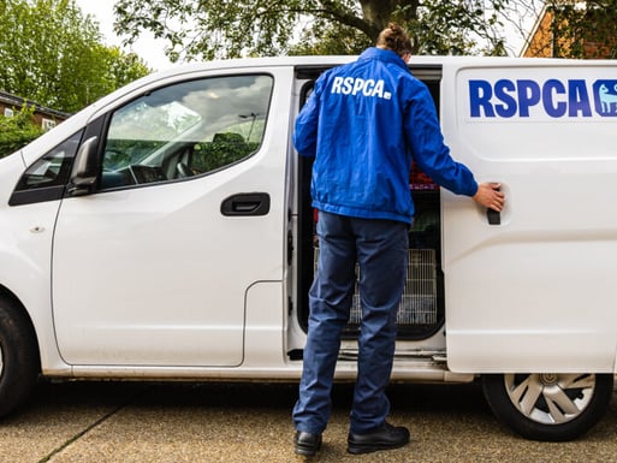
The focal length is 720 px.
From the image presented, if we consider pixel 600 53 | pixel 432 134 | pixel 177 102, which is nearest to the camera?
pixel 432 134

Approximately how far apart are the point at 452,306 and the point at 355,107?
1.07 meters

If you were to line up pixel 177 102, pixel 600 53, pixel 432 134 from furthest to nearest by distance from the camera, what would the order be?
pixel 600 53 > pixel 177 102 > pixel 432 134

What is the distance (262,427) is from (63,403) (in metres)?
1.26

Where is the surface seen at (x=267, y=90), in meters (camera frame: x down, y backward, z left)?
(-0.74, -3.80, 0.22)

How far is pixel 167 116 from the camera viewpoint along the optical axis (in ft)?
12.6

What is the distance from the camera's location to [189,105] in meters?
3.83

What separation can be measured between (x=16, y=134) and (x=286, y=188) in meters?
8.50

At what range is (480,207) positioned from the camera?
3.50 metres

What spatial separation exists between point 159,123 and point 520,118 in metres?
1.85

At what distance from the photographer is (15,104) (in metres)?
35.1

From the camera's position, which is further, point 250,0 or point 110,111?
point 250,0

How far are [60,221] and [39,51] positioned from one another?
4257 cm

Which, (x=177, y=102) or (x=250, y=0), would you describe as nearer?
(x=177, y=102)

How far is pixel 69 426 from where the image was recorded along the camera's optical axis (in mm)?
3683

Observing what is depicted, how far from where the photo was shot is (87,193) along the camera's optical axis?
3.62m

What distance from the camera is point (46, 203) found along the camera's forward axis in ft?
11.9

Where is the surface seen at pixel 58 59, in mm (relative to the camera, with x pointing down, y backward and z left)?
(-10332, -42594, 15014)

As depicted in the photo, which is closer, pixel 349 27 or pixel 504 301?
pixel 504 301

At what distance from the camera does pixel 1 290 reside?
3.66 metres

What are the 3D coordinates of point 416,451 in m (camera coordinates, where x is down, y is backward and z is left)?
(1.04, -3.42, -0.51)

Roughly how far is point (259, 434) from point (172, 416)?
1.87 ft

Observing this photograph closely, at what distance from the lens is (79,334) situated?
11.7 feet
